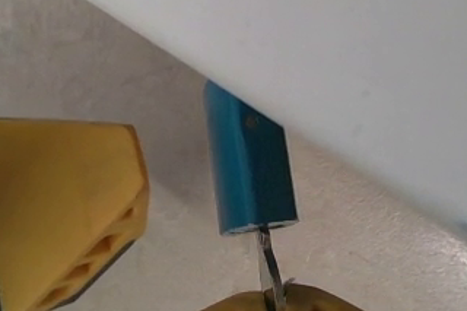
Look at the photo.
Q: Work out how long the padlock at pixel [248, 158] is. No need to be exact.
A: 2 centimetres
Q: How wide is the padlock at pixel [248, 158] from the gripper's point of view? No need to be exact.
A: 1 centimetre
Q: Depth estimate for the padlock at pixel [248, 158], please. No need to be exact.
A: 8 centimetres
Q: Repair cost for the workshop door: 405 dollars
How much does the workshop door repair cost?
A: The workshop door repair costs 405 dollars.
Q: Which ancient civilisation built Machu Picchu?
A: Machu Picchu was built by the Inca civilisation.
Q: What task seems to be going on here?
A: The robot seems to be putting a key into a lock or turning it there.
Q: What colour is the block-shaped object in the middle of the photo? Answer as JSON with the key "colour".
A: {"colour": "teal blue"}
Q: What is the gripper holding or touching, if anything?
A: The gripper seems to be holding a thin metal piece that looks like a key.
